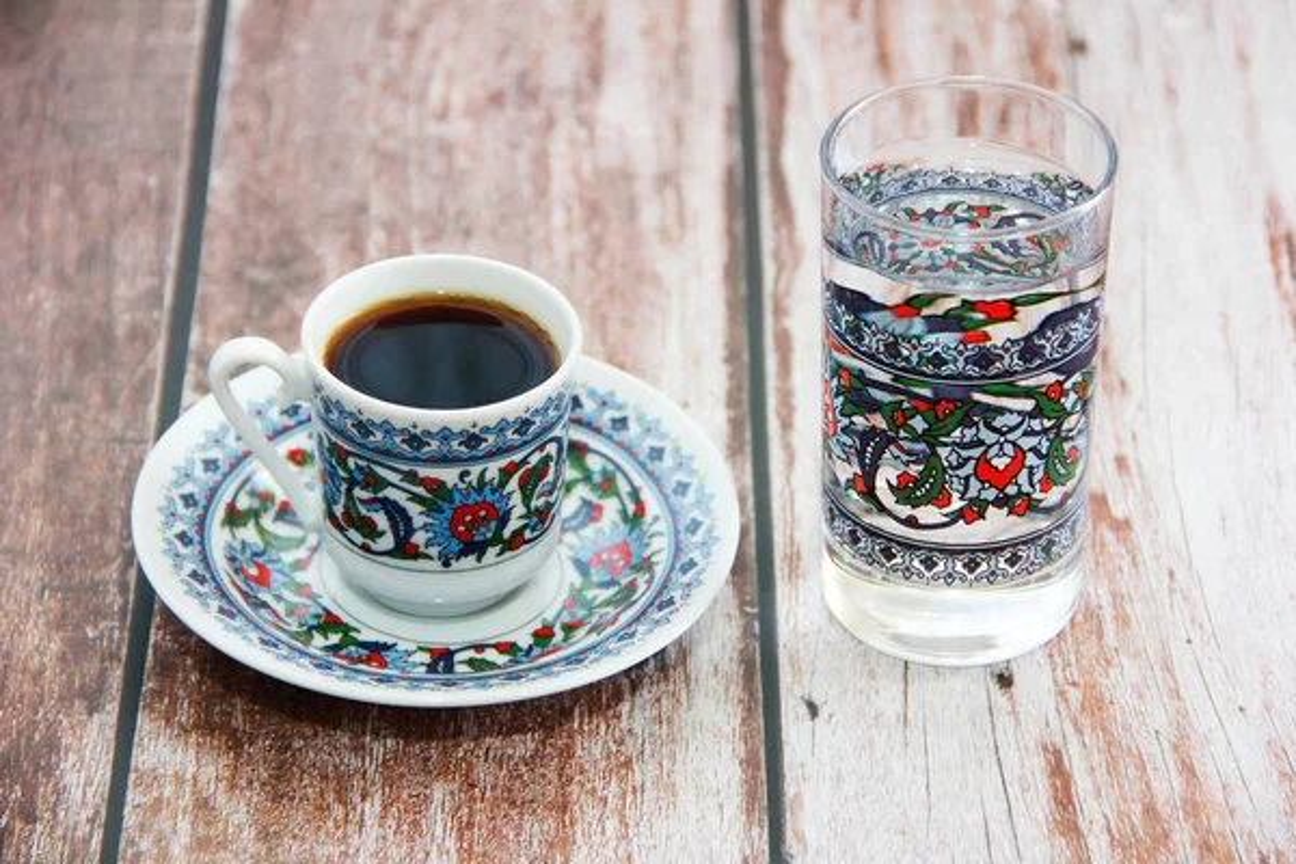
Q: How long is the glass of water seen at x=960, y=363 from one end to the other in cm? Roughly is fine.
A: 11
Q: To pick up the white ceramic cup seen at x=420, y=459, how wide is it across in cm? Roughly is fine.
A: 7
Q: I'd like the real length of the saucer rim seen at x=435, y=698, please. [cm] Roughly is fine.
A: 12
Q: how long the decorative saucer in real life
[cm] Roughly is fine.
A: 12
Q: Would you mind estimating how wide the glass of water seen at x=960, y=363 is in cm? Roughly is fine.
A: 5
